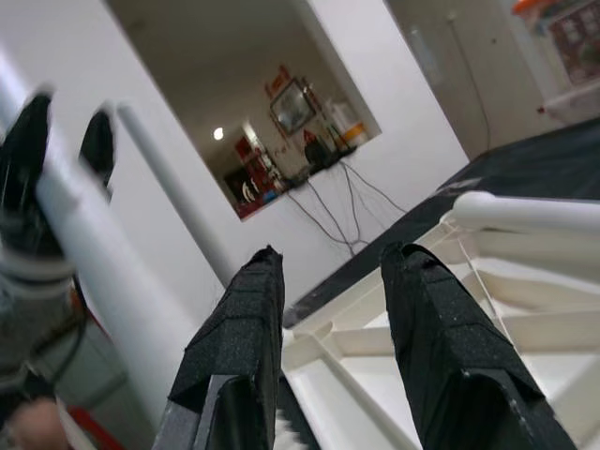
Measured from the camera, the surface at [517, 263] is 371 mm away.
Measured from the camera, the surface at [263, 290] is 76 mm away.
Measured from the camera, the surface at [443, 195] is 757 mm away.
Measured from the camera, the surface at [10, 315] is 305 mm away.
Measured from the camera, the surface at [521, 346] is 271 mm away.
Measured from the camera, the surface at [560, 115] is 993 mm away.
